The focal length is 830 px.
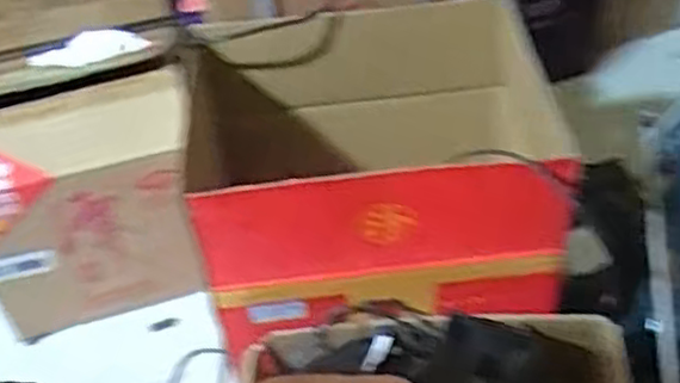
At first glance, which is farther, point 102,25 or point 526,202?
point 102,25

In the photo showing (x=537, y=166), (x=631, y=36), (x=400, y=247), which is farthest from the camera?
(x=631, y=36)

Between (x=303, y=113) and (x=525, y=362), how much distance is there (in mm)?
417

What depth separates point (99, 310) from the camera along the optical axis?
1.147m

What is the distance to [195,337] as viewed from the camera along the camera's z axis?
3.897ft

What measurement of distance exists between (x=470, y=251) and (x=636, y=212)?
0.439 m

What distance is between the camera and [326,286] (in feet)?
2.832

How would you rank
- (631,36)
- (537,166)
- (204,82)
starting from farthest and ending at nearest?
(631,36)
(204,82)
(537,166)

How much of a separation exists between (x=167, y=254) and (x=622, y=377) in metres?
0.590

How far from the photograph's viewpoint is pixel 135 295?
113.6cm

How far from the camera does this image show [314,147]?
1.095 meters

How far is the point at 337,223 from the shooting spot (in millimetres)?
848

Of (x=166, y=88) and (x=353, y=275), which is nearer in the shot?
(x=353, y=275)

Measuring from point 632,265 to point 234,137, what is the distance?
22.06 inches

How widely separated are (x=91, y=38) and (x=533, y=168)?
634mm

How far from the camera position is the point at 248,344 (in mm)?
926

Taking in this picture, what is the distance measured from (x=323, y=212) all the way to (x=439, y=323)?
0.187 m

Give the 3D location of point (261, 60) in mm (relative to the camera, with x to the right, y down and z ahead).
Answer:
(-95, -160, 1007)

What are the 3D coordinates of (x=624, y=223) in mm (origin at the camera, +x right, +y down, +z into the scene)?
(410, 47, 1179)

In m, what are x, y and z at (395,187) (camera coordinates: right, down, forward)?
(0.053, -0.003, 0.794)

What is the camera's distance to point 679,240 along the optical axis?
3.145ft

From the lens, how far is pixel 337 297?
91.1 cm

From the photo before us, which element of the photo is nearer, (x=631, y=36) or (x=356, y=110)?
(x=356, y=110)
